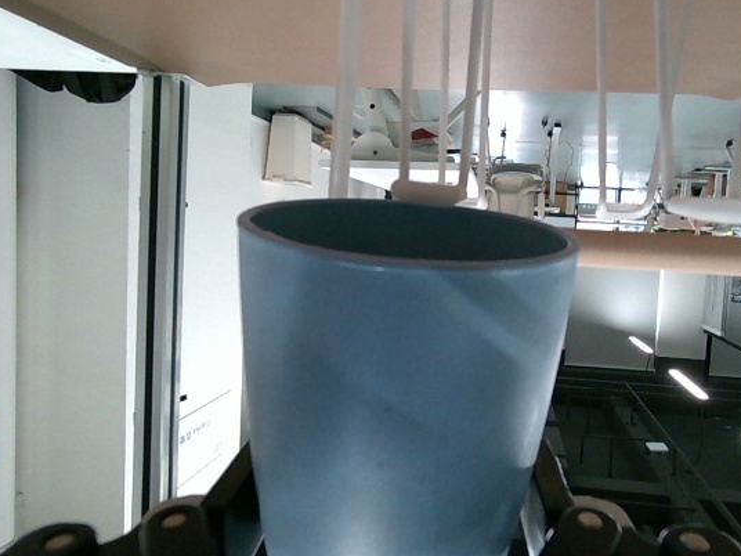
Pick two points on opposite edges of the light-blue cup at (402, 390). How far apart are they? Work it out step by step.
Physical span ≈ 6.1 cm
Endpoints: (246, 390), (552, 390)
Apparent span = 552 − 246 = 306 px
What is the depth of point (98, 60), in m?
0.60
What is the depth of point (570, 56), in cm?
48.1
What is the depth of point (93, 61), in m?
0.61
